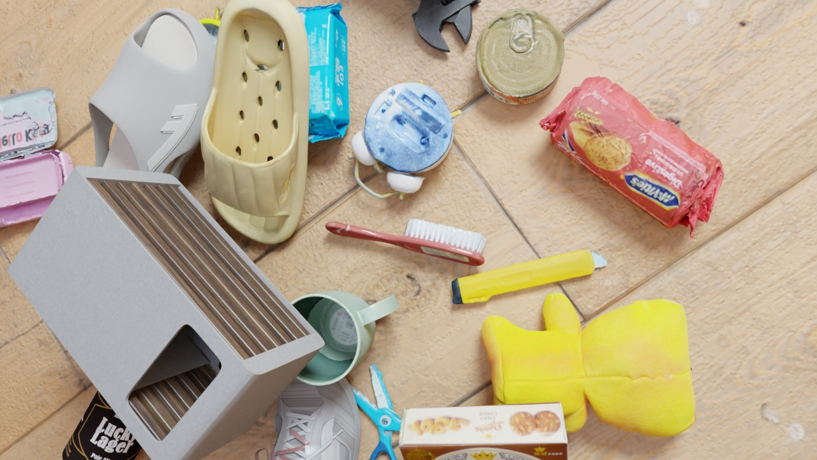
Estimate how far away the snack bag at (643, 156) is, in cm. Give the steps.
Edge pixels: (562, 100), (712, 210)
Actual size across the view ≈ 17.3 cm
Size in the image = √((712 − 562)² + (210 − 100)²) = 186 px
Focal length ≈ 590 px
Distance from the camera = focal length × actual size ÷ size in the image = 590 × 17.3 ÷ 186 = 54.9 cm
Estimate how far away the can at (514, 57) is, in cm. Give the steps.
Edge pixels: (519, 9), (519, 105)
Actual size across the view ≈ 9.5 cm
Size in the image = 105 − 9 = 96 px
Distance from the camera = focal length × actual size ÷ size in the image = 590 × 9.5 ÷ 96 = 58.4 cm
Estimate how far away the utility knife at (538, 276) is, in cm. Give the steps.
Edge pixels: (453, 294), (604, 258)
Actual size across the view ≈ 15.8 cm
Size in the image = √((604 − 453)² + (294 − 258)²) = 155 px
Distance from the camera = focal length × actual size ÷ size in the image = 590 × 15.8 ÷ 155 = 60.1 cm
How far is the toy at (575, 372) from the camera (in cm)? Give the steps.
Edge pixels: (487, 357), (691, 368)
Actual size across the view ≈ 19.2 cm
Size in the image = √((691 − 487)² + (368 − 357)²) = 204 px
Distance from the camera = focal length × actual size ÷ size in the image = 590 × 19.2 ÷ 204 = 55.5 cm
